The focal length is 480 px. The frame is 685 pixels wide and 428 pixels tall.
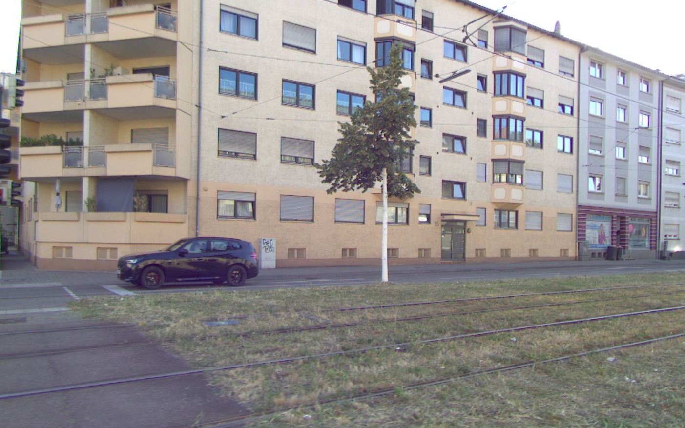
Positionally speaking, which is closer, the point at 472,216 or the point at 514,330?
the point at 514,330

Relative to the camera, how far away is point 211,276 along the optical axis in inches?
625

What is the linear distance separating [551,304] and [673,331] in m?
2.76

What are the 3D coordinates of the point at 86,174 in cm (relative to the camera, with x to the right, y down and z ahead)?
(-1104, -163, 1995)

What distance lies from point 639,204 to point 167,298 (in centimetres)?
4472

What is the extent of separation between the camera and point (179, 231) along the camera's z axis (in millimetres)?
20589

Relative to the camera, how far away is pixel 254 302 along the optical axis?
31.3ft

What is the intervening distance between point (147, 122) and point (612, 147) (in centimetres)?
3701

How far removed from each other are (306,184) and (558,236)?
21.8 m

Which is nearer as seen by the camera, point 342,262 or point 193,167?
point 193,167

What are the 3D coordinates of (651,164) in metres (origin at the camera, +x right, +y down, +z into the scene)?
(26.93, -4.11, 44.96)

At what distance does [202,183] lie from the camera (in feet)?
70.1

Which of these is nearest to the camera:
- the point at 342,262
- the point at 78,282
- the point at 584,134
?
the point at 78,282

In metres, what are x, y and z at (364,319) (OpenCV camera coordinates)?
(0.36, 1.69, 7.97)

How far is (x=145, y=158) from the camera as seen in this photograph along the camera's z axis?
19.3 m

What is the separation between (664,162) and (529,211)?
20156 millimetres

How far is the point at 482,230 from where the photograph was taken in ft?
106

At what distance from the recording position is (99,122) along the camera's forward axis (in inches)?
818

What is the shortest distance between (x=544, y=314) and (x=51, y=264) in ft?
64.6

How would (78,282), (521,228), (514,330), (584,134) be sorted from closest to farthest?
(514,330)
(78,282)
(521,228)
(584,134)

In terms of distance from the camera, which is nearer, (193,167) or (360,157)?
(360,157)

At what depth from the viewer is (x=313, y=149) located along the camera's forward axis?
24879mm

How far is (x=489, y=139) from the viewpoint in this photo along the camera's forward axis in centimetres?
3263
